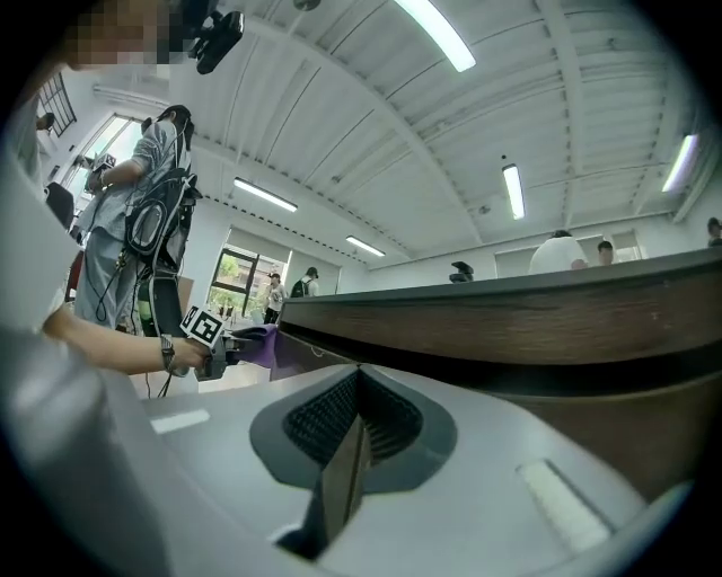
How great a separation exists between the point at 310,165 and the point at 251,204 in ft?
6.824

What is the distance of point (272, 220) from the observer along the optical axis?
4028mm

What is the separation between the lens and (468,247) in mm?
3656

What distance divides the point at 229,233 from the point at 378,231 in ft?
12.444

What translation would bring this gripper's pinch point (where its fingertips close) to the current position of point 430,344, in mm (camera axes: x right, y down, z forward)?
(74, 7, 43)

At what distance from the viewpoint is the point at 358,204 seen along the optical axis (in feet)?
10.436

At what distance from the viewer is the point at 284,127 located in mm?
1704

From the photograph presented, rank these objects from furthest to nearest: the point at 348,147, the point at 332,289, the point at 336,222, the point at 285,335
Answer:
1. the point at 332,289
2. the point at 336,222
3. the point at 348,147
4. the point at 285,335

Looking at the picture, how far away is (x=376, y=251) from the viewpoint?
428.7 centimetres

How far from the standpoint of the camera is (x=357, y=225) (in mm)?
3558

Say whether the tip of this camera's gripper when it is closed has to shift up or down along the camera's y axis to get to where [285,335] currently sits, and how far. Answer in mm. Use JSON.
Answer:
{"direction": "down", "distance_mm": 90}

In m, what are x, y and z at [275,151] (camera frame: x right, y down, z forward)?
(-1.273, -1.958, 2.071)

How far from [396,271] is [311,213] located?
119.30 inches

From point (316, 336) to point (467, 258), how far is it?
447.6 cm

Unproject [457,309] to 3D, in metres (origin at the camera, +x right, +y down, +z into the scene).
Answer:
(0.087, 0.026, 0.140)

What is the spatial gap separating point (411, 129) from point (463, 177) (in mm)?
1135

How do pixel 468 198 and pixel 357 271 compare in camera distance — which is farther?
pixel 357 271

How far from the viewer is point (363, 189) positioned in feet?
9.132

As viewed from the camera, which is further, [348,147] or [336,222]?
[336,222]

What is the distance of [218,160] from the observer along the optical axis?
2.126 meters

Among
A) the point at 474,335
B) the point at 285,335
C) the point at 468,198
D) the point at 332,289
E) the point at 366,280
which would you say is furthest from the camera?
the point at 366,280

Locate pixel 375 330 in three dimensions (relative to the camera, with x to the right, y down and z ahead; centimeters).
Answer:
(1.9, 6.2, 20.5)

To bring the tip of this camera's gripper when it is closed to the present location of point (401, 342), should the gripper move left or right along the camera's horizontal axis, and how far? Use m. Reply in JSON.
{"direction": "right", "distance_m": 0.051}

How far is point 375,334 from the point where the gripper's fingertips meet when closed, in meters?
0.101

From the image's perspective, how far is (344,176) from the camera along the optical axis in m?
2.525

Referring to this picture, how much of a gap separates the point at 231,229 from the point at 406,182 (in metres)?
4.251

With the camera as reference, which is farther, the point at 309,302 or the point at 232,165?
the point at 232,165
